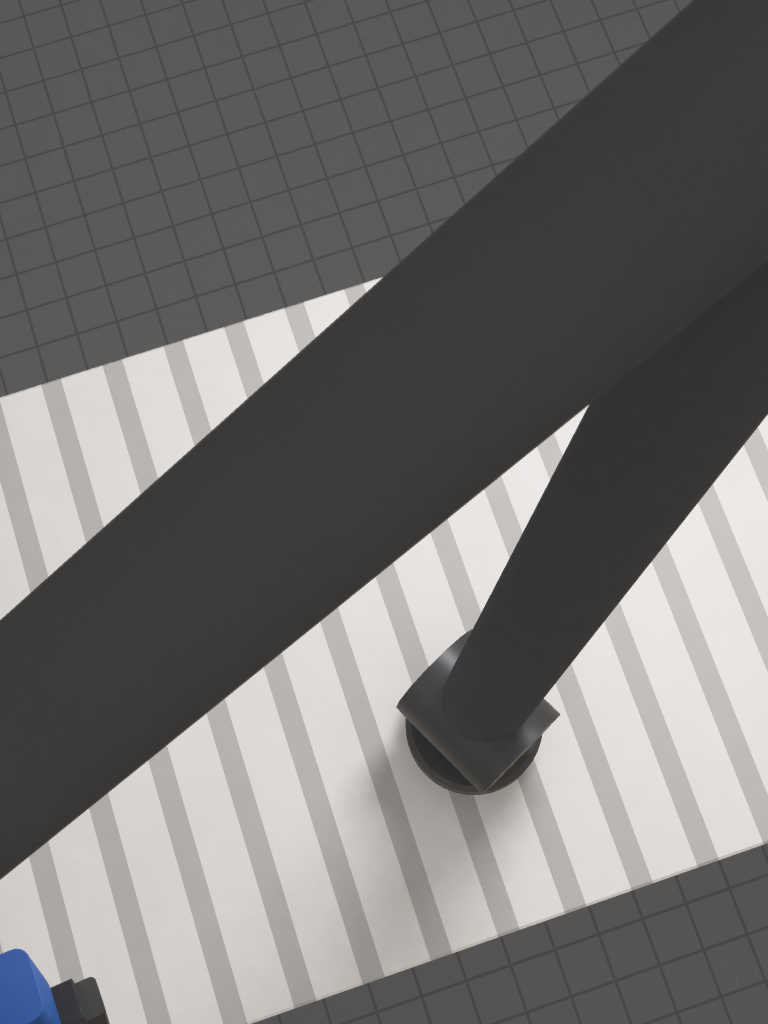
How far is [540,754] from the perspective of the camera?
1047 mm

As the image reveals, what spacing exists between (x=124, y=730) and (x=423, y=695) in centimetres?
56.8

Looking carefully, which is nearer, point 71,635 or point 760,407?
point 71,635

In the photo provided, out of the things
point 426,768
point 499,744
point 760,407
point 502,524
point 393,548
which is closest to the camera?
point 393,548

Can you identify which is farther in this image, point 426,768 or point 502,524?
point 502,524

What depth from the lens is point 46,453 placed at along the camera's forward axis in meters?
1.117

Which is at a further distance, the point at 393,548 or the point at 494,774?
the point at 494,774

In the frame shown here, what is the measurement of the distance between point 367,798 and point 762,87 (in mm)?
802

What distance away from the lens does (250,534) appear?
0.351m

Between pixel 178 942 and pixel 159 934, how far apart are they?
0.015 metres

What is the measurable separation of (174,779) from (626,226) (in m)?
0.805

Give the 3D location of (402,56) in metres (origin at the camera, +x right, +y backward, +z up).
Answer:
(0.028, -2.120, 0.680)

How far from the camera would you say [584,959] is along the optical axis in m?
1.771

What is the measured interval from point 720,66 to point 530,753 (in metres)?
0.757

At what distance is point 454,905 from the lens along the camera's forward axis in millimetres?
1019

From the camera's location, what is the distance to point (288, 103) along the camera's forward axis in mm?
2102

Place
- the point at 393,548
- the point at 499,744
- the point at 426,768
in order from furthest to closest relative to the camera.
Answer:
the point at 426,768 > the point at 499,744 > the point at 393,548

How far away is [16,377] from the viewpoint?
199.4cm

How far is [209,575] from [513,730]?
1.898 ft

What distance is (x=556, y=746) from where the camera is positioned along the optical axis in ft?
3.439

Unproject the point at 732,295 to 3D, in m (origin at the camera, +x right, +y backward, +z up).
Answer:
(0.103, -0.419, 0.064)

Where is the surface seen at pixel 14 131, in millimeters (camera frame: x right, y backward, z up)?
(-546, -2099, 563)

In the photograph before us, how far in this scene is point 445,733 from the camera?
3.071 feet
